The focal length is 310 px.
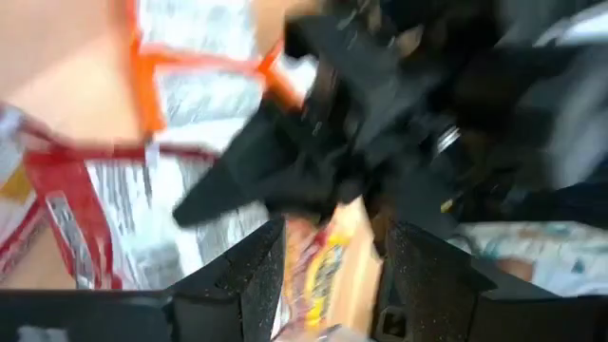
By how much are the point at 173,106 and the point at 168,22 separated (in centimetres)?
7.2

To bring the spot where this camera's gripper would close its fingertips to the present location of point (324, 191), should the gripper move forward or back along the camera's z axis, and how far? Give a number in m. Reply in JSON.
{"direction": "forward", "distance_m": 0.055}

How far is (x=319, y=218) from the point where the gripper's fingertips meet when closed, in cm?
9.5

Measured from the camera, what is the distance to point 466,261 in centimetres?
7.1

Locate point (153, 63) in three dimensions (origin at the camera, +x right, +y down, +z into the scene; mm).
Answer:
(-127, -92, 252)

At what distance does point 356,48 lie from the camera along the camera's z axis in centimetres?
11.7

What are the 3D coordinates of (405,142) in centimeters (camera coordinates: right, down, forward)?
(5.7, -1.8, 17.9)

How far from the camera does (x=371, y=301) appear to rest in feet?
1.573

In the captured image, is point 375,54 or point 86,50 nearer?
point 375,54

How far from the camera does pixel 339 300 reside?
417 millimetres

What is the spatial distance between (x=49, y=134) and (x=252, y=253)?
214 mm

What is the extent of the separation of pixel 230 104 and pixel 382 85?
20.6 cm

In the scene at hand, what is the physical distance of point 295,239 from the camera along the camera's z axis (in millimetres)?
336

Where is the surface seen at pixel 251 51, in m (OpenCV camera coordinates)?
(-0.058, -0.127, 0.318)

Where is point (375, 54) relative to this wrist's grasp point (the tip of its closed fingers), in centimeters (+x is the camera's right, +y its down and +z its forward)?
(1.6, -6.5, 0.7)

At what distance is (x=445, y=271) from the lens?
6.9 centimetres

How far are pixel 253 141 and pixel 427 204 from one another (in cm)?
10.5

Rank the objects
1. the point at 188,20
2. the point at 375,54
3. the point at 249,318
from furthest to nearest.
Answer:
the point at 188,20 → the point at 375,54 → the point at 249,318

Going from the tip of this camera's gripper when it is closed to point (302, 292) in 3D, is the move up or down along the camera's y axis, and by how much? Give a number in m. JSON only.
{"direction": "down", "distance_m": 0.106}

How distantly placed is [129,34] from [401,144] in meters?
0.246

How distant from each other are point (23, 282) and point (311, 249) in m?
0.238

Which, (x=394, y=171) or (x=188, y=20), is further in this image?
(x=188, y=20)

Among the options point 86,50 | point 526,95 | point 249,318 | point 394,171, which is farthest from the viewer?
point 86,50

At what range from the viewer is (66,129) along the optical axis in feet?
0.707

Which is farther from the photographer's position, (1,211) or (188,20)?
(188,20)

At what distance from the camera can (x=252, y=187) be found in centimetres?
15.6

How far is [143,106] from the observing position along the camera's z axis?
0.822 feet
